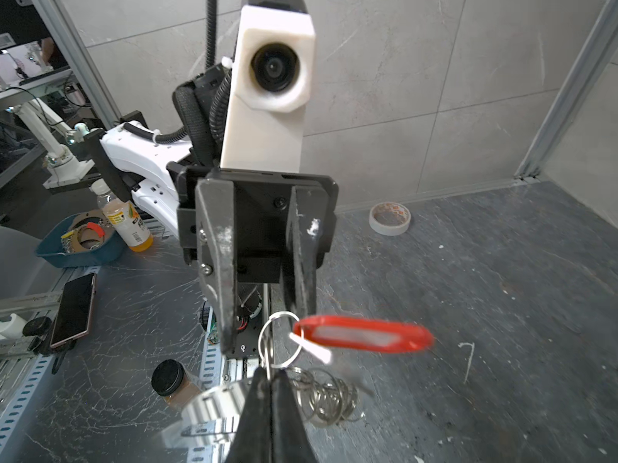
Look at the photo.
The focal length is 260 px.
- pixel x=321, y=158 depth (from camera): 694 millimetres
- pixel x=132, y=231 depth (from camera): 612 millimetres
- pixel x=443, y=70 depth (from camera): 607 millimetres
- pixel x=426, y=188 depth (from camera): 811 millimetres
